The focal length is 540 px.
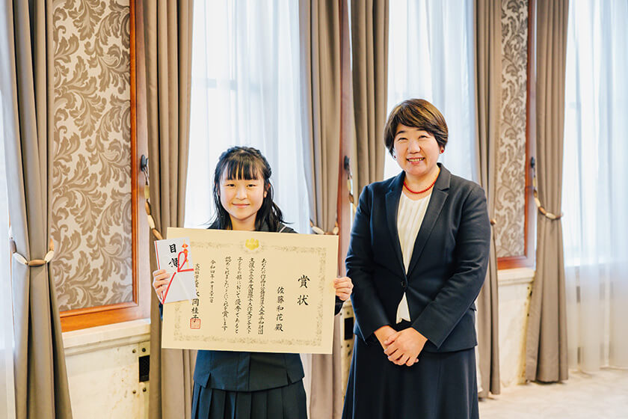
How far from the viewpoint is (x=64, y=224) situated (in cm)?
222

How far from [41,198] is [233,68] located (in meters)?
1.05

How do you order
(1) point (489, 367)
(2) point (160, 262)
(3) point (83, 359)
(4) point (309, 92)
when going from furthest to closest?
(1) point (489, 367) → (4) point (309, 92) → (3) point (83, 359) → (2) point (160, 262)

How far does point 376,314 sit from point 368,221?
0.34 meters

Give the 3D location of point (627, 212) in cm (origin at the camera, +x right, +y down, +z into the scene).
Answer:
(228, 2, 390)

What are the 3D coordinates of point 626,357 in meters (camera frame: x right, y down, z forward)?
(2.26, 1.07, 3.87)

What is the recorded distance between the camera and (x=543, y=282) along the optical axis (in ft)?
11.9

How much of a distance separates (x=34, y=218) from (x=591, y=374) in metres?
3.65

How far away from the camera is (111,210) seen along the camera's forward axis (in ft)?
7.68

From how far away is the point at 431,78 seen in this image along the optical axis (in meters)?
3.24

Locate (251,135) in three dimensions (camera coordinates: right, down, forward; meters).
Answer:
(-0.30, -0.36, 2.61)

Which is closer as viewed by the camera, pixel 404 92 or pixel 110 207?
pixel 110 207

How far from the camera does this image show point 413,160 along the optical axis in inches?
69.4

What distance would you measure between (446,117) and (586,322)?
6.02 feet

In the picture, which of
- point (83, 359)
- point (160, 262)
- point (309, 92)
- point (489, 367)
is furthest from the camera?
point (489, 367)

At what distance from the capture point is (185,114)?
2.34 meters

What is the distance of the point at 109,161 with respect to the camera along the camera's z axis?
232cm

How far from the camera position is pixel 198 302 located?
1.56 meters

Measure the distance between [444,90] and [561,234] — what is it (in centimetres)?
132

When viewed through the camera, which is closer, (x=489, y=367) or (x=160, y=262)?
(x=160, y=262)

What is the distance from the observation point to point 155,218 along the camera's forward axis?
231 centimetres

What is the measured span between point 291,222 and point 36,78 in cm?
133

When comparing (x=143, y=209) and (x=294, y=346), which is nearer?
(x=294, y=346)
